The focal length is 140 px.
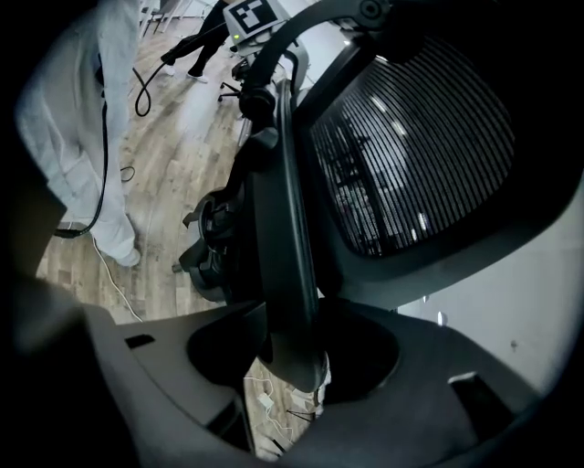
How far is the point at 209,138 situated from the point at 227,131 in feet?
0.953

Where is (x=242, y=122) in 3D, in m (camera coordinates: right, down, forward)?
(-0.652, -1.424, 1.435)

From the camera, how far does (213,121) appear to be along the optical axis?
1115 mm

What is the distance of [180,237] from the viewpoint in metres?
0.775

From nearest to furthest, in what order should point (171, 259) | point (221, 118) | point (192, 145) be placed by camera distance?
1. point (171, 259)
2. point (192, 145)
3. point (221, 118)

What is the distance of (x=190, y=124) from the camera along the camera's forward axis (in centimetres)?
91.0

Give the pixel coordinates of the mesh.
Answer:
(411, 147)

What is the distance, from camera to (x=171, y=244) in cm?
72.0

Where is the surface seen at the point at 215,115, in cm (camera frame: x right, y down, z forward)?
(-86.2, -130.6, 114.1)

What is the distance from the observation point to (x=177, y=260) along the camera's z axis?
73.1 cm

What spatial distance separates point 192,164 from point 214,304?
111.5 centimetres

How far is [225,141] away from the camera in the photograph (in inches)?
47.28

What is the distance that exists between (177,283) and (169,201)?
55.7 cm

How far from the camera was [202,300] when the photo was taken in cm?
78.7

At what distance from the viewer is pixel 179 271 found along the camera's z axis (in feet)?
2.351

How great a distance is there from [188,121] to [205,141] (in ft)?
0.952

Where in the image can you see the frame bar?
(286,228)

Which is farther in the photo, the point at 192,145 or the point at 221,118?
the point at 221,118

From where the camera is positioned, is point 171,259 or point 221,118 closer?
point 171,259
